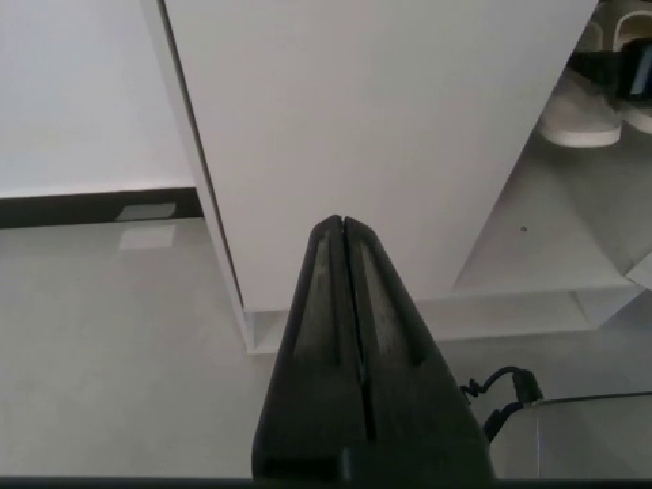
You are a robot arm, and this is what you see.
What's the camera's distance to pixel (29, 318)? 22.4 inches
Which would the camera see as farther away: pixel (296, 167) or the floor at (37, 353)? The floor at (37, 353)
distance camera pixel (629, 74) 15.1 inches
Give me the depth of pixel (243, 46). 9.9 inches
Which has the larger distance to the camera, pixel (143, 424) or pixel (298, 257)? Pixel (143, 424)
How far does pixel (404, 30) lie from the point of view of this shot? 10.2 inches
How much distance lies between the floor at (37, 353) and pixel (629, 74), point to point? 27.7 inches
